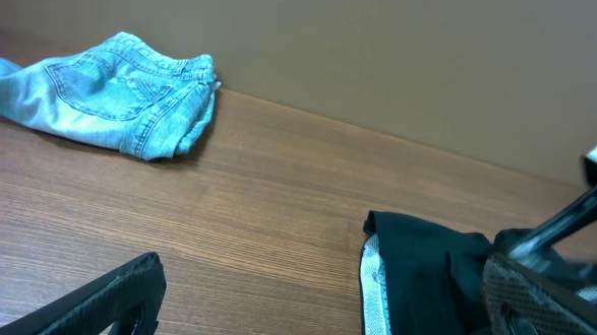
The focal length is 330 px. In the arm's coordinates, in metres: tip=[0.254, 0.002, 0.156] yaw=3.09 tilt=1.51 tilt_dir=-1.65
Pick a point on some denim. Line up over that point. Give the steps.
Denim: pixel (120, 97)
Going straight down, the gripper lands: below the image
Gap right in the image ~ -0.230 m
Gap up in the image ~ 0.334 m
Image right, in the arm's axes = (cos(yaw), sin(yaw)) = (cos(3.09), sin(3.09)) = (-0.999, 0.052)
Image up, in the arm's axes = (-sin(yaw), cos(yaw)) = (-0.052, -0.999)
Move = gap right * image right + gap up * image up = -0.230 * (-0.999, 0.052) + 0.334 * (-0.052, -0.999) = (0.212, -0.346) m
Goal = tip + move = (0.254, 0.002) + (0.212, -0.346) = (0.466, -0.344) m
Distance to move = sqrt(0.212**2 + (-0.346)**2) = 0.406 m
Lined up to begin with (within 0.02 m)? 0.406 >= 0.02, so no
